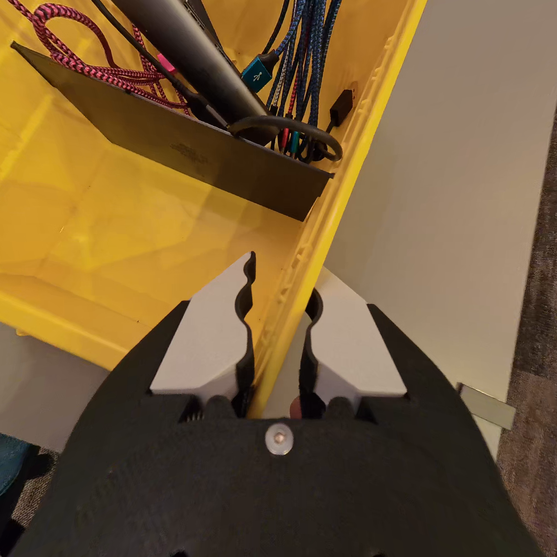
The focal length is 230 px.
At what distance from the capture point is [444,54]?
23.0 centimetres

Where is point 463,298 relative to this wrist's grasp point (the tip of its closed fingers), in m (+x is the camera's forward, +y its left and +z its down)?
(0.045, -0.156, 0.032)

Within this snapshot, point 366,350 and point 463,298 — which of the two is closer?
point 366,350

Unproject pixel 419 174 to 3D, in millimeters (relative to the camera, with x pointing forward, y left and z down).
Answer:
(212, -128, -95)

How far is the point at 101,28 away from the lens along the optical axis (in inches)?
6.47

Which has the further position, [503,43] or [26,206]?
[503,43]

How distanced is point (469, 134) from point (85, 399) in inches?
15.79

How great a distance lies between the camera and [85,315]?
16.1cm

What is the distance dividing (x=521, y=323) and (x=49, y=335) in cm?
130.5

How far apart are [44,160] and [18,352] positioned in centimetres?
14.7

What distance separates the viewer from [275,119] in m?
0.107

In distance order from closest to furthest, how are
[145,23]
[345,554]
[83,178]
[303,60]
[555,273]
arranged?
[345,554] → [145,23] → [303,60] → [83,178] → [555,273]

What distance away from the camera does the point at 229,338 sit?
0.254ft

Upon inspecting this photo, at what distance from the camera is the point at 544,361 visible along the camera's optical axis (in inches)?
34.28

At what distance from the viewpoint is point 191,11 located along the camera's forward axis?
0.114 m

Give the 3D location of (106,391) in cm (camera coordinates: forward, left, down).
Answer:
(6.2, 4.6, 3.0)

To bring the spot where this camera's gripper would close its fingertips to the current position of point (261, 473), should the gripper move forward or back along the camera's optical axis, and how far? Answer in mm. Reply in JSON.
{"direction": "back", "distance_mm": 108}

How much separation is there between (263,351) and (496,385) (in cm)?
20.4

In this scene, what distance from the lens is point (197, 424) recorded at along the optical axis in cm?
5.2

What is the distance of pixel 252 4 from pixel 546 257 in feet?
4.341

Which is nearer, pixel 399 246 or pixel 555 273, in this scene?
pixel 399 246

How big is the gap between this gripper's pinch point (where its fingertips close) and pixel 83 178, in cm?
17.9

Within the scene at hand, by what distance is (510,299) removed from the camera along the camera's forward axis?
0.198 m

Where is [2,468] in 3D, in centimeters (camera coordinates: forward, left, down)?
(26.1, 30.8, 21.2)

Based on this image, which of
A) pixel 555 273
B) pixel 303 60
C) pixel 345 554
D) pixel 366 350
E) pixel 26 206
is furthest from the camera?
pixel 555 273

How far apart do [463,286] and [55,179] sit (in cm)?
33.6

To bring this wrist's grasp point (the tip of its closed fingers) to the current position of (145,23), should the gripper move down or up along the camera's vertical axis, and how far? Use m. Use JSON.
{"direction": "up", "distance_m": 0.108}
